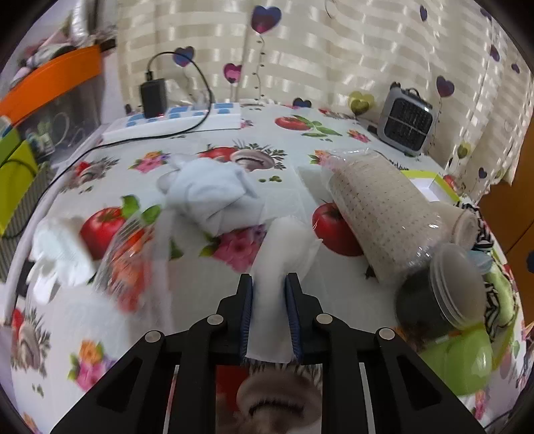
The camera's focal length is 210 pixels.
- Which side of the image centre has room free of the small heater at 407,124, right or left?
= left
- The small heater at 407,124 lands on which side, right or left, if the image is flipped side-to-side?
= left
